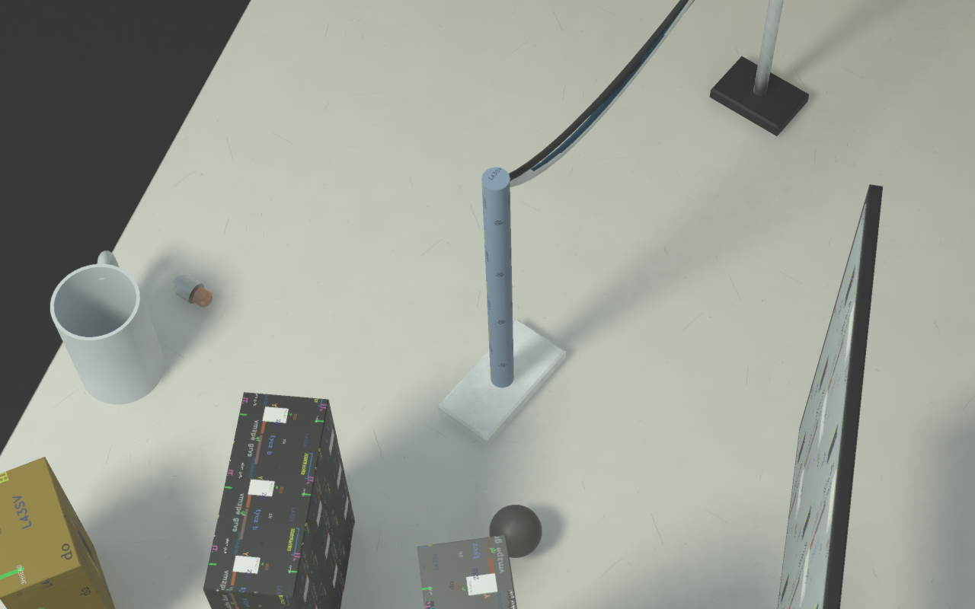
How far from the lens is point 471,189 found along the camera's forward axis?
1.584 meters

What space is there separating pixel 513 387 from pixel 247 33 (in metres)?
0.485

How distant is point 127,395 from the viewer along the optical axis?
146.4 cm

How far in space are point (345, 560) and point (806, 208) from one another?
53.6 cm

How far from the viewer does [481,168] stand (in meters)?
1.596

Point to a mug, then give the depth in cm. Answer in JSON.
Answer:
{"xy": [101, 311], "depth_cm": 147.3}

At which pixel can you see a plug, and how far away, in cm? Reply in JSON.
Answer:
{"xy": [192, 290], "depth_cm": 151.0}

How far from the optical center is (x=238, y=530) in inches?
46.35

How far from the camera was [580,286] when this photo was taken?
152.6cm

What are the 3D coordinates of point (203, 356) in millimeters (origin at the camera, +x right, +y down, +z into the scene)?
(-249, 46, 1497)

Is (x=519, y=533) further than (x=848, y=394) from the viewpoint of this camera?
Yes

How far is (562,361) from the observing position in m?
1.484

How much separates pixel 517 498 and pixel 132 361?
13.43 inches

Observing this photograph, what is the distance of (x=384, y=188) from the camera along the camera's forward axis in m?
1.587

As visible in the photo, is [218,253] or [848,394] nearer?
[848,394]

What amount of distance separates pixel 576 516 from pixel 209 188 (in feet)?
1.553

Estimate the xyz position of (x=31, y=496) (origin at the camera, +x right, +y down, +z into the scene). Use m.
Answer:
(-0.333, 0.140, 1.246)

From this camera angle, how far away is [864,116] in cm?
161.8
